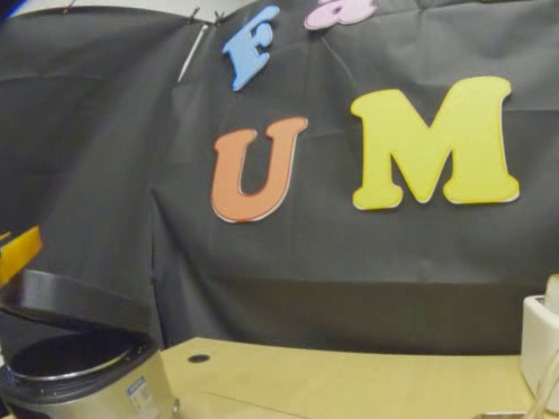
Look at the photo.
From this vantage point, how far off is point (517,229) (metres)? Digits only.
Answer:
0.569
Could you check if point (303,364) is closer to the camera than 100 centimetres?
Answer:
Yes.
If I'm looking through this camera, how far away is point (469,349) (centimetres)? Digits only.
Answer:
62.4
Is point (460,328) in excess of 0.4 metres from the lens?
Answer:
Yes.
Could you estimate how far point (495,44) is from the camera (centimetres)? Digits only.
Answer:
65.8
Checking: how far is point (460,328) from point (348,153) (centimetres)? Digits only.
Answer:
50.7
